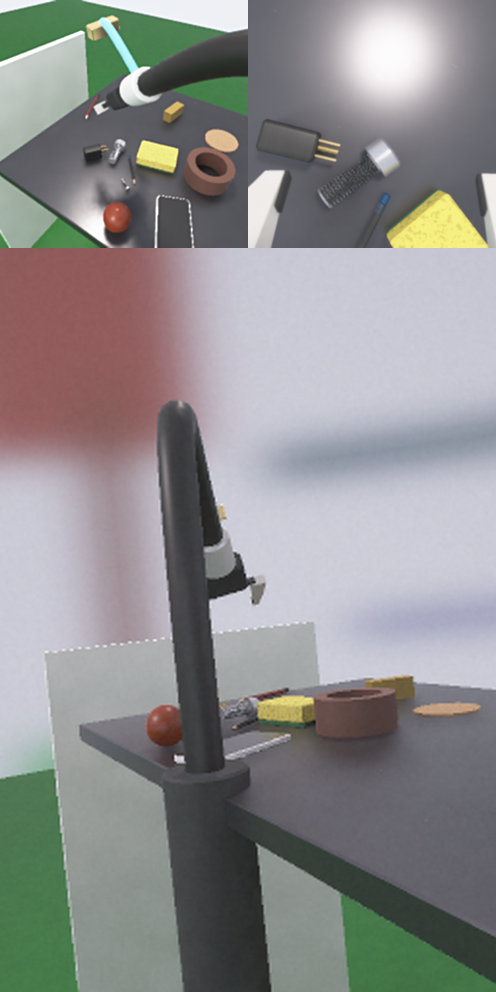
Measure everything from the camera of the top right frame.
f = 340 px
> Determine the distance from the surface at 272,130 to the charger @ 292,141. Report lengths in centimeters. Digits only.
1.7
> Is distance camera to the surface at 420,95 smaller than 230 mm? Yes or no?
no
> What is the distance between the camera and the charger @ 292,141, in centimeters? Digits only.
27.4
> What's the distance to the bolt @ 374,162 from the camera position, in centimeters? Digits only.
29.0
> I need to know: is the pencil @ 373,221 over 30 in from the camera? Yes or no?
no
